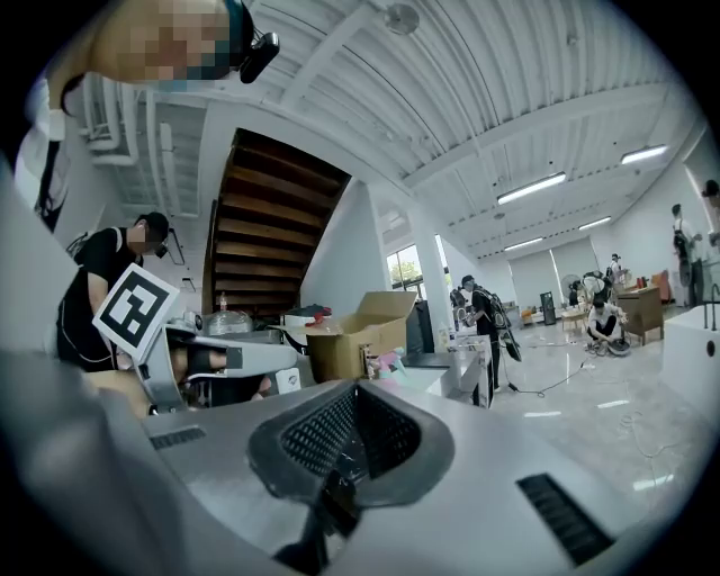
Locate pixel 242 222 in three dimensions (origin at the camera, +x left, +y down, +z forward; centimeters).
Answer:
(121.3, -71.8, 147.4)

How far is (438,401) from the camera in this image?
7.5 cm

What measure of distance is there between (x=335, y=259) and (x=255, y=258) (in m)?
0.978

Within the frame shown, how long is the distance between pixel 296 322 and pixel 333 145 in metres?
1.574

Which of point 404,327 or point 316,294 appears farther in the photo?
point 316,294

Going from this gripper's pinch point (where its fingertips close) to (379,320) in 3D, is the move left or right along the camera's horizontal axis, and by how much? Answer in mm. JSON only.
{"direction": "right", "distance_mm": 157}

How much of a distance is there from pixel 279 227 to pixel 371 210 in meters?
1.037

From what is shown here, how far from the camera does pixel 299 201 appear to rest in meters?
1.609

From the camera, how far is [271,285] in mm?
2172

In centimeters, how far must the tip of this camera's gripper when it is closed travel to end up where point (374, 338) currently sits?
87.6

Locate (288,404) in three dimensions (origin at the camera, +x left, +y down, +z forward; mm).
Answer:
(36, 56, 72)

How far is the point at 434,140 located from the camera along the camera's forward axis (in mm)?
1345

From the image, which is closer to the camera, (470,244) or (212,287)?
(212,287)

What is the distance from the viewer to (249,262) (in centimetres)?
184.1

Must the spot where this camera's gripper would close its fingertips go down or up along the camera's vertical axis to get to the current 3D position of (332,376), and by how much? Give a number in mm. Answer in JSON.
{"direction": "down", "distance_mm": 443}

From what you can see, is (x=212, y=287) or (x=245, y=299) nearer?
(x=212, y=287)

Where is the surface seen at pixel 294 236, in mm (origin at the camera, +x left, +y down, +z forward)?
(763, -636, 1840)

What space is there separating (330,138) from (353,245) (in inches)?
40.54

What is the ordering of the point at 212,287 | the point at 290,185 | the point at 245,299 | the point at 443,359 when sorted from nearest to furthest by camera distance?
the point at 443,359, the point at 290,185, the point at 212,287, the point at 245,299

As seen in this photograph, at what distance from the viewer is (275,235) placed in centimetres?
169.3

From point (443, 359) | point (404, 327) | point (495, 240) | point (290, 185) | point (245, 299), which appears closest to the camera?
point (443, 359)

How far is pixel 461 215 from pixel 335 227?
2.497 m

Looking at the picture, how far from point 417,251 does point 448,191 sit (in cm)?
114.5

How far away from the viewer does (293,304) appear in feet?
8.135

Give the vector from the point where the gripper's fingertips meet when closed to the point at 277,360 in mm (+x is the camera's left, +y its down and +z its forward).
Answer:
(70, 11, 37)

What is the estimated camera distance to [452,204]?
2477 mm

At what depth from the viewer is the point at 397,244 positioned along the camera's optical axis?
3604mm
